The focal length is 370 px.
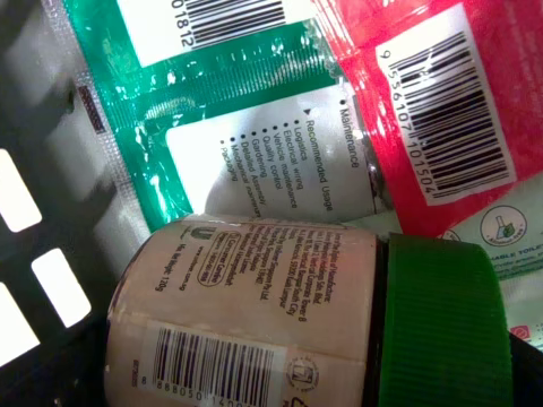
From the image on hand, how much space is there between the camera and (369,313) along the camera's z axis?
0.071m

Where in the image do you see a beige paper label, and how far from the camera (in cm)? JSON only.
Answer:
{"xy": [252, 305], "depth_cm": 7.3}

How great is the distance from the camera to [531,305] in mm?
116

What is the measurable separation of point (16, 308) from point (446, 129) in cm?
12.6

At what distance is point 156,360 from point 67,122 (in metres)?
0.089

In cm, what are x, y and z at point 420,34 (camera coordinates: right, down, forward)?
(3.6, -4.1, 8.7)

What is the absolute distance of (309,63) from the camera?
10.6 centimetres

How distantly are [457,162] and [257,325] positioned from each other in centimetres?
6.7

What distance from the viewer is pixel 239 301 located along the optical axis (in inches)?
2.93

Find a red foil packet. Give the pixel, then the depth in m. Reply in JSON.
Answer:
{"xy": [444, 102], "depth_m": 0.091}

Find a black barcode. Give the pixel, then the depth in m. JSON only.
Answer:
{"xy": [210, 362], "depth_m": 0.069}

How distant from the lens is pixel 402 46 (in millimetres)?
90

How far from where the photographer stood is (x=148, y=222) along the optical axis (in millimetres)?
128

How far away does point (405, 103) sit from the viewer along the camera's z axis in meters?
0.095

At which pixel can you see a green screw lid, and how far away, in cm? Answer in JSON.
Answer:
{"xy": [444, 327], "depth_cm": 6.8}

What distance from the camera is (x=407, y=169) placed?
102 millimetres

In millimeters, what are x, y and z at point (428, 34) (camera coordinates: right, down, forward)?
(38, -40, 87)

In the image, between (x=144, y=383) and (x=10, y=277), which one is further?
(x=10, y=277)

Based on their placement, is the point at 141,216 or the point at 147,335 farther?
the point at 141,216

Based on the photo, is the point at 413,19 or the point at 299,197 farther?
the point at 299,197

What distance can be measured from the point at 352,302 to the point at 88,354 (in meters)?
0.061

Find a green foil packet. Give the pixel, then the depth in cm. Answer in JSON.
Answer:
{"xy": [217, 114], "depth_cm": 11.3}
